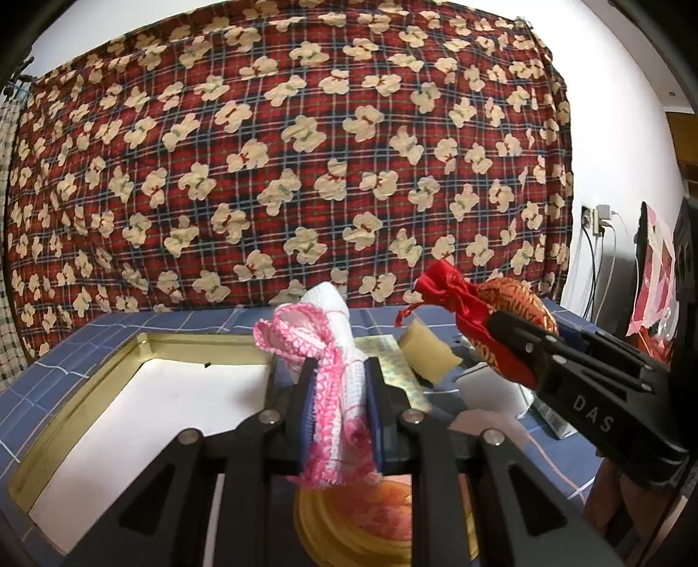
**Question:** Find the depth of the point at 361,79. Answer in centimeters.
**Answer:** 37.6 cm

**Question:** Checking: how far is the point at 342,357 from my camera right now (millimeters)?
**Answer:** 115 mm

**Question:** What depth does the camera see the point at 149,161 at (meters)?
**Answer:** 0.358 m

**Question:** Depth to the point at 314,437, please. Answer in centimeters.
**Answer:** 8.6 cm

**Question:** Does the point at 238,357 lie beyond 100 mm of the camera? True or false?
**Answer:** true

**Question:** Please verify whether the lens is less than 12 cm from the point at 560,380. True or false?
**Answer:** true

